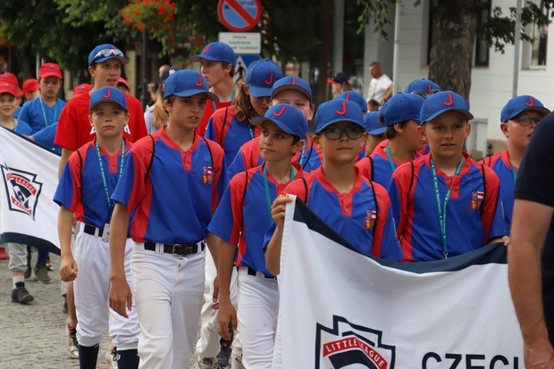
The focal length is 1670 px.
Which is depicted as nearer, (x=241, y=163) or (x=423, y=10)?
(x=241, y=163)

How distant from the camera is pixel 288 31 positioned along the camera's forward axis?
35.1m

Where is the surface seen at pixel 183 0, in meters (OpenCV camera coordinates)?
(-1.83, -3.61, 32.71)

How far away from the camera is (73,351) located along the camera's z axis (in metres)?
12.7

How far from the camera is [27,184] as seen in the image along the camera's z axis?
15.5 metres

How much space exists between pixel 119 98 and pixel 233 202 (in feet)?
6.42

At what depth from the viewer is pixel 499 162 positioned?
1011cm

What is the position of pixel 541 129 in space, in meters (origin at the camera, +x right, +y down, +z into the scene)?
(0.90, -0.19, 5.73)

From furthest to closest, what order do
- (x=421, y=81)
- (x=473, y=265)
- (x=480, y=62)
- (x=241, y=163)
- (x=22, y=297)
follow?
(x=480, y=62) → (x=22, y=297) → (x=421, y=81) → (x=241, y=163) → (x=473, y=265)

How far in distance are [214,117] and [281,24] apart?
2639 cm

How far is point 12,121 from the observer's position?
56.7 ft

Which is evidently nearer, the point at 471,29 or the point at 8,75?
the point at 8,75

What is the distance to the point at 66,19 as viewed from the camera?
40.8m

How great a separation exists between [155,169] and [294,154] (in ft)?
2.49

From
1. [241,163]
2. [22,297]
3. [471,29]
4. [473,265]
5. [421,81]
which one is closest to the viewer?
[473,265]

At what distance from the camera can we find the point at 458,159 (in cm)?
895

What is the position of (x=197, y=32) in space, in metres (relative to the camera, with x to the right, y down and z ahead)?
(-1.54, -2.96, 32.50)

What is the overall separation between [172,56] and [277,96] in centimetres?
2732

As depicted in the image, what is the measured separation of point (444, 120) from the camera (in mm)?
8952

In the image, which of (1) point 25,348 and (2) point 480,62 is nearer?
(1) point 25,348

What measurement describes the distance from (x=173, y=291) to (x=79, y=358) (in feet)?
4.92

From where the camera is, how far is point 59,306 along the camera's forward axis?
15.9m

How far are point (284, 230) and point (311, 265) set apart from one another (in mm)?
206
